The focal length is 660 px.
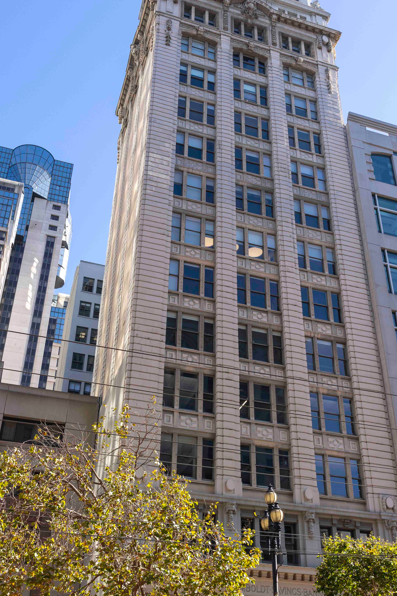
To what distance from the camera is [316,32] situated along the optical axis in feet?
182

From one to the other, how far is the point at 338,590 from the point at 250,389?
13.8 metres

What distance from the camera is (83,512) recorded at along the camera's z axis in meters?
26.0

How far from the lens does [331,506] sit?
113 feet

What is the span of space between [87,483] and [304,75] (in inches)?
1639

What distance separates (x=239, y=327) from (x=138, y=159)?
1514 centimetres

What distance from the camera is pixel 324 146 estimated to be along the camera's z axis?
48317mm

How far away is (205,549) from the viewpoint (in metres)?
20.2

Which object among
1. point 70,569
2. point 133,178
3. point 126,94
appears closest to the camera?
point 70,569

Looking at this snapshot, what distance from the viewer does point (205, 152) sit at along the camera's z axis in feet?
146

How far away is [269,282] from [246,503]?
14090mm

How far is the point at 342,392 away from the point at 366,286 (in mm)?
8188

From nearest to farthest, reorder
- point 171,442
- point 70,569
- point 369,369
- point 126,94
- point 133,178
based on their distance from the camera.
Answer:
1. point 70,569
2. point 171,442
3. point 369,369
4. point 133,178
5. point 126,94

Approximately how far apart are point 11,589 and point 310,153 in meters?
37.1

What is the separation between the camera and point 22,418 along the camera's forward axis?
3690 cm

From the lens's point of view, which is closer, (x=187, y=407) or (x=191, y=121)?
(x=187, y=407)

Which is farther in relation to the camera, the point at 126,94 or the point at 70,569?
the point at 126,94

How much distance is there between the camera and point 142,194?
40.4 m

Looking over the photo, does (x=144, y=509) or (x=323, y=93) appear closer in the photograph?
(x=144, y=509)

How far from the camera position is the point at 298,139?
1899 inches

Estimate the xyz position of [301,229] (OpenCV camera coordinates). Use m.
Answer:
(6.77, -4.46, 43.88)

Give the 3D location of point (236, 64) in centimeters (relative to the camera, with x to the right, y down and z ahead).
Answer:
(285, -1722, 5026)

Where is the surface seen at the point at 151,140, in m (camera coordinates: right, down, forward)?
(-2.95, -9.88, 42.70)
